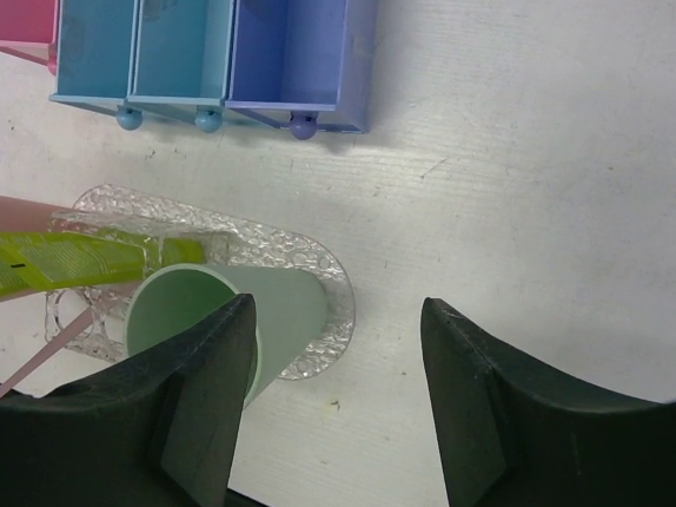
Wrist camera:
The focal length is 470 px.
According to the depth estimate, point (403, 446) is 0.35m from the camera.
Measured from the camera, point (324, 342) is 0.36m away.
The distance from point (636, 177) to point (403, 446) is 0.24m.
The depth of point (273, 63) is 0.34m.
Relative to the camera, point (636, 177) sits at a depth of 0.28m.
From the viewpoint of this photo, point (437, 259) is 0.33m away.
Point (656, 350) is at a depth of 0.29m.
